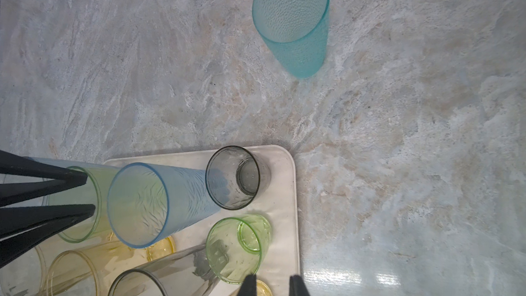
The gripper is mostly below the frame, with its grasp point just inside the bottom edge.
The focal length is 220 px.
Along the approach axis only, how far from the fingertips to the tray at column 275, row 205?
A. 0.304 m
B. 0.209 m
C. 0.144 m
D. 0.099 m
B.
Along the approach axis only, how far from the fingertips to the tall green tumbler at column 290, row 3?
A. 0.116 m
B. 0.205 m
B.
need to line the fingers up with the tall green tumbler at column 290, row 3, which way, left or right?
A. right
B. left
A.
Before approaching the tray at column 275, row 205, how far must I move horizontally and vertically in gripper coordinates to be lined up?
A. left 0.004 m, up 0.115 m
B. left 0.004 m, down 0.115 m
B.
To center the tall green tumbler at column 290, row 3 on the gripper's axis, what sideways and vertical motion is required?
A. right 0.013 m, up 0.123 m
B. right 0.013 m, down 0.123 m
A.
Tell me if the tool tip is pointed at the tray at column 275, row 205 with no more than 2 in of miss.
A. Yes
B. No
B.
